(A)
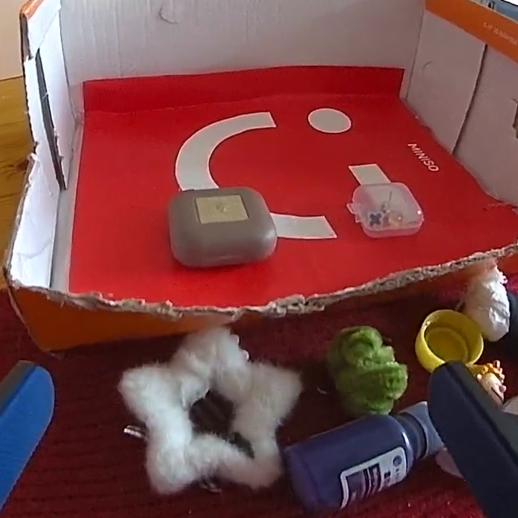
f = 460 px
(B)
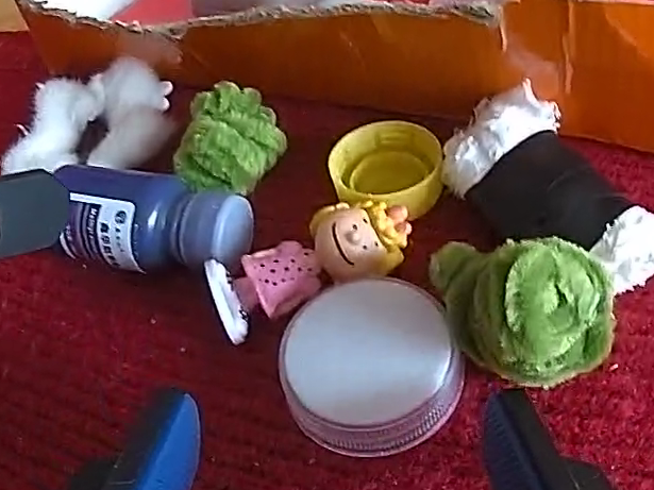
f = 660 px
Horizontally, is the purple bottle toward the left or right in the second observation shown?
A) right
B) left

B

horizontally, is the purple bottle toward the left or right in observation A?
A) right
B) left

A

